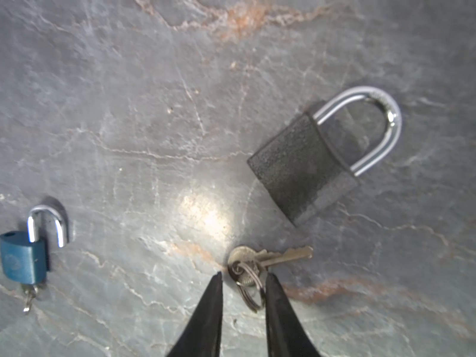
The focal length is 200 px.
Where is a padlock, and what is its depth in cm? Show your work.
Pixel: (304, 174)
Endpoints: (307, 113), (358, 184)
Size in pixels = √((358 - 307)² + (184 - 113)²) = 87 px
True size ≈ 3.0 cm
Depth = focal length · true size / size in pixels = 200 · 3.0 / 87 = 6.9 cm
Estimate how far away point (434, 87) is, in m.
0.069
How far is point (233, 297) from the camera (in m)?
0.103
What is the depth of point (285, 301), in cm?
7.5
